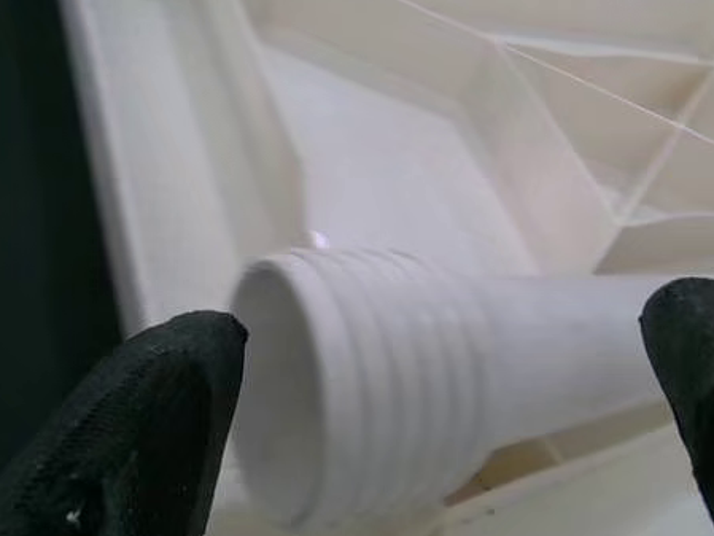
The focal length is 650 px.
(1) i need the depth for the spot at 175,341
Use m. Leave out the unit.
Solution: 0.084
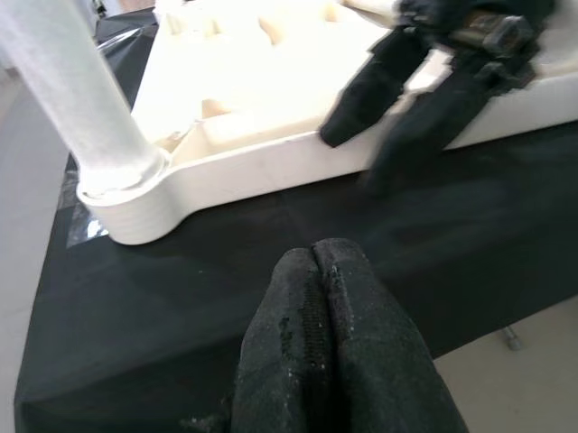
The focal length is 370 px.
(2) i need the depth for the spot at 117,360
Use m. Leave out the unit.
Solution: 0.163
